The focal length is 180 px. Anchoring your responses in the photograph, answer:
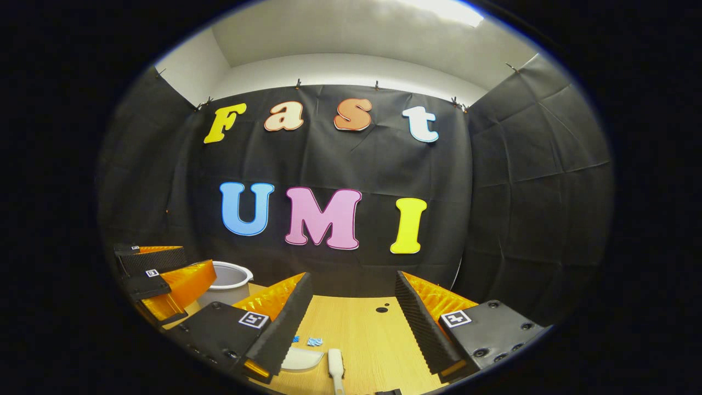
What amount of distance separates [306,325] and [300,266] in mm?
327

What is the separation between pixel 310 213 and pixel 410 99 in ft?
3.410

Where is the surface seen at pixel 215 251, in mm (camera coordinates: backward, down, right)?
(-712, 311, -758)

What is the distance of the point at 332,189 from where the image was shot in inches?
31.60

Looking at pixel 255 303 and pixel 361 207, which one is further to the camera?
pixel 361 207

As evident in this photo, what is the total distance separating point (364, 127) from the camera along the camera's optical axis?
886mm

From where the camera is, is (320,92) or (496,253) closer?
(496,253)

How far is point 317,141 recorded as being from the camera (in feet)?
2.755

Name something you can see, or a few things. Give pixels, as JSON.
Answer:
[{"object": "dustpan", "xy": [301, 359]}, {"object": "broom", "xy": [335, 365]}]

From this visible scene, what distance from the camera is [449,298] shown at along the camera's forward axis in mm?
83

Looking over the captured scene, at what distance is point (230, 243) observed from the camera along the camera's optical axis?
2.392 ft

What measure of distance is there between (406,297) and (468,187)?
37.01 inches

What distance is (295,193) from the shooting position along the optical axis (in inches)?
31.15

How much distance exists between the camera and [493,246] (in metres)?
0.583

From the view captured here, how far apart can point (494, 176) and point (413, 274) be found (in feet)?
2.296

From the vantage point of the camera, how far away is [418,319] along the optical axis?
7.6cm

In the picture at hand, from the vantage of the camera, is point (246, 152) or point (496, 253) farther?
point (246, 152)

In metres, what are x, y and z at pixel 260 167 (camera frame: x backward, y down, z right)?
(-0.801, -0.204, -0.475)
